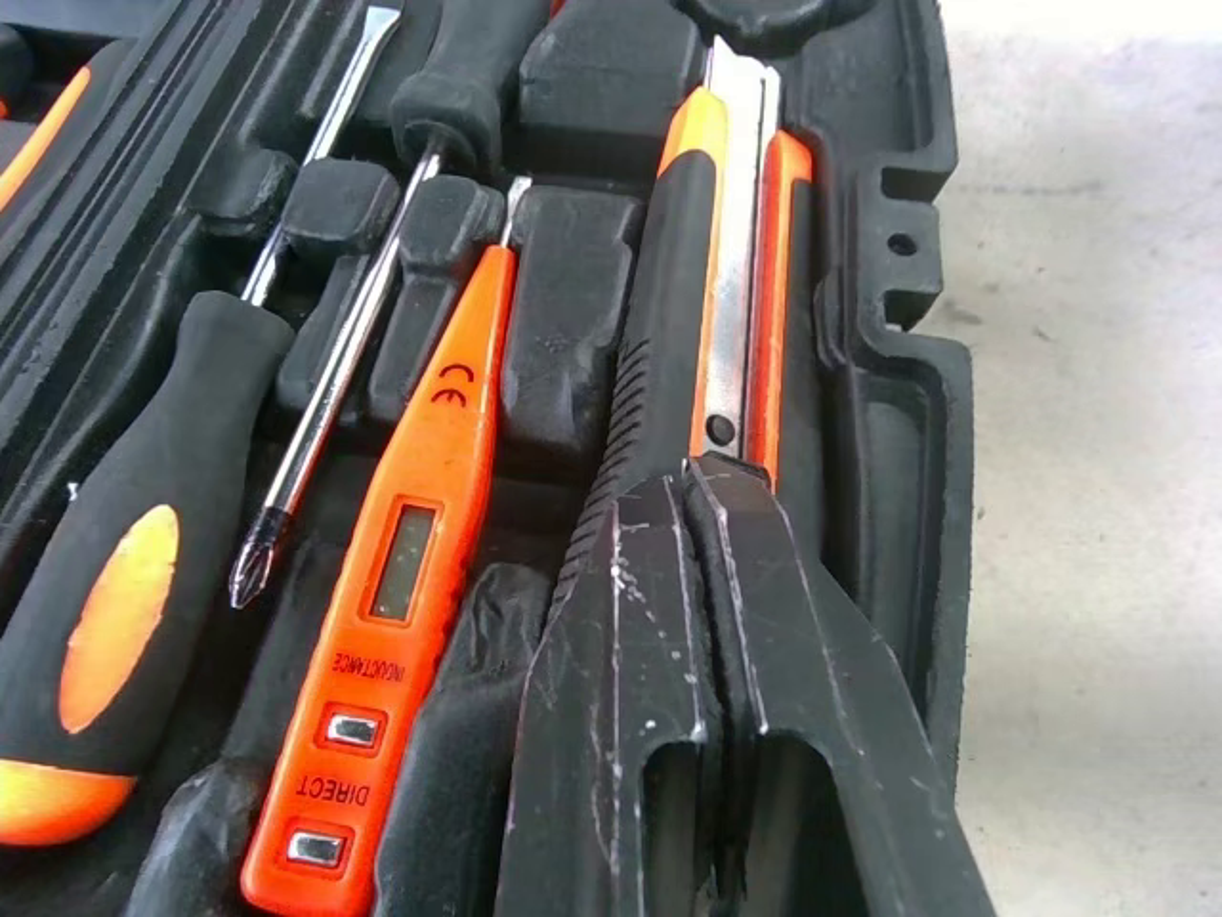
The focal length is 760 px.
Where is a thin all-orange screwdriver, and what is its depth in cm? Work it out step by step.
Position in the image: (392, 595)
Edges: (355, 532), (466, 565)
Size in the image = √((466 − 355)² + (565 − 532)²) = 116 px
Real size ≈ 1.7 cm
Distance = focal length × real size / size in the image = 760 × 1.7 / 116 = 11.1 cm
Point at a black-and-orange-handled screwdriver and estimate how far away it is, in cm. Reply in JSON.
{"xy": [115, 595], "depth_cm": 10.5}
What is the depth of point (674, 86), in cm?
15.3
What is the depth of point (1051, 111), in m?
0.172
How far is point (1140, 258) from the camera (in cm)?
15.3
